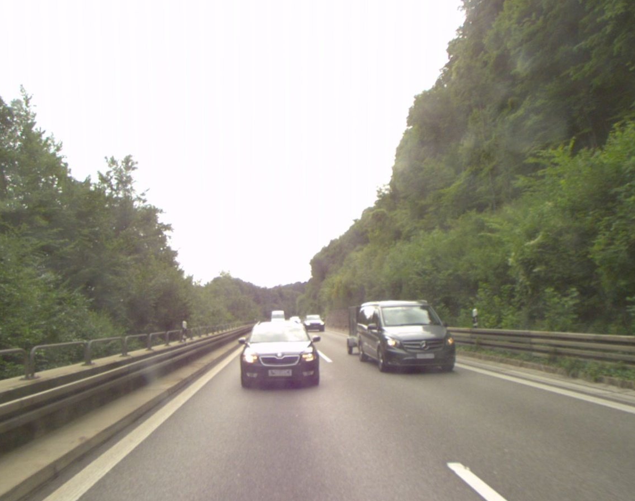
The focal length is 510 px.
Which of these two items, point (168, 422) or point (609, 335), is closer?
point (168, 422)

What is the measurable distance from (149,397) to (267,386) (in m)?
2.40

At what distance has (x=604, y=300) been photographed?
528 inches

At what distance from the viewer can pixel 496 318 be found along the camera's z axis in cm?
1894

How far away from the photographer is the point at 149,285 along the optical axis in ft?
93.7

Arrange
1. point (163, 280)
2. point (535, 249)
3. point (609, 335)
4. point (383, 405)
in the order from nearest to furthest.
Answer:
1. point (383, 405)
2. point (609, 335)
3. point (535, 249)
4. point (163, 280)

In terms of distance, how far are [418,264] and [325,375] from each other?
568 inches

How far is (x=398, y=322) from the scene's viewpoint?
17.0m

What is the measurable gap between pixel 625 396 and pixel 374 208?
67.6m

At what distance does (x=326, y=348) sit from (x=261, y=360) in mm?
14620

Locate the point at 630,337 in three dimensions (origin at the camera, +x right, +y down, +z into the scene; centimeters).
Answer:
(708, 205, 1207)

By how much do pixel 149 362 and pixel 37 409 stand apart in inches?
229

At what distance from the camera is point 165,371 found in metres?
11.9

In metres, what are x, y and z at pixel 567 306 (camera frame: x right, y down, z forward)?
(5.83, 1.40, 12.49)

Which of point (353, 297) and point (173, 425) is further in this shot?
point (353, 297)

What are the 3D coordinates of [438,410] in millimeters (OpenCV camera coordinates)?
(2006, 2722, 8464)

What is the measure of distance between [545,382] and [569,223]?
4.99 metres

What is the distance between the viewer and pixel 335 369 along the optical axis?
15194 mm

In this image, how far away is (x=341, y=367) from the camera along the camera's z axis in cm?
1592

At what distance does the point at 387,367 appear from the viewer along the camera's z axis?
49.8 feet

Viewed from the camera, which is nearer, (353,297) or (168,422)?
(168,422)

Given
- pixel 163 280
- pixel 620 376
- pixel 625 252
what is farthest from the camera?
pixel 163 280

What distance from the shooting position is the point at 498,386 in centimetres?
1116
